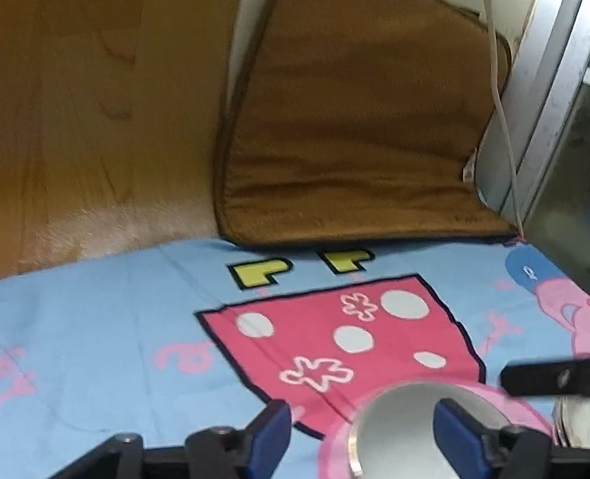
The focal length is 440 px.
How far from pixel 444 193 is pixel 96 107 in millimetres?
441

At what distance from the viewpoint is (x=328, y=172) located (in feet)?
1.60

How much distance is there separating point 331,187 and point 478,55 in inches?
10.35

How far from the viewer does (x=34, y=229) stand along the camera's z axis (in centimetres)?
35.8

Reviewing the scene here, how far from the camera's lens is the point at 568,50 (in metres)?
0.50

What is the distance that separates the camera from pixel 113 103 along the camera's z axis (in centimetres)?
36.5

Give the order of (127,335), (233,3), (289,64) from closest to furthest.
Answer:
(127,335) < (233,3) < (289,64)

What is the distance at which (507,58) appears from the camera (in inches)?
20.94

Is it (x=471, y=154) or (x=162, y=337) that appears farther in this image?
(x=471, y=154)

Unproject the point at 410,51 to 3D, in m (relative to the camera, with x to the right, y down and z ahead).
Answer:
(0.119, -0.216, 0.447)

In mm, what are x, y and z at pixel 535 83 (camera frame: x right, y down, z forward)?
(334, -242, 536)

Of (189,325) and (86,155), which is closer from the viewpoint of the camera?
(189,325)

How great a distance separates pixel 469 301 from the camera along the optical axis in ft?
1.21

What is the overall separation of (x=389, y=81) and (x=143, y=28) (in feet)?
0.88

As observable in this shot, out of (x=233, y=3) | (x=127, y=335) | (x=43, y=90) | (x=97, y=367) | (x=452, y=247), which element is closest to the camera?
(x=97, y=367)

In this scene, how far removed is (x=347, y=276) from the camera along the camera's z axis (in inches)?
15.09

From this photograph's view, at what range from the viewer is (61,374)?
24.3 cm

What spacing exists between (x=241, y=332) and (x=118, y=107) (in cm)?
23.9

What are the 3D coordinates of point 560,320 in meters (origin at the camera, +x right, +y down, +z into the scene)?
(0.256, 0.073, 0.360)

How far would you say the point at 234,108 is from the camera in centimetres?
41.7

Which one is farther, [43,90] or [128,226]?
[128,226]

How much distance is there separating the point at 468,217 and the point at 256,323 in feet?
1.09

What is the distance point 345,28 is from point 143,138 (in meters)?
0.22
